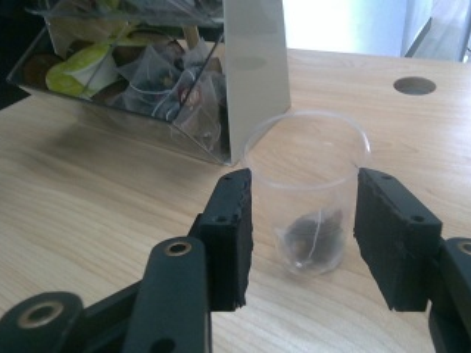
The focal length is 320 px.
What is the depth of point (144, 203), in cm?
29.0
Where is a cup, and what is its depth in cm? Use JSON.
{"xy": [306, 147], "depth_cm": 20.1}
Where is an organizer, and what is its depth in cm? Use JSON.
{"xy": [192, 106], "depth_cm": 25.2}
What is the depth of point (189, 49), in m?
0.34
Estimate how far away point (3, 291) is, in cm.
23.5
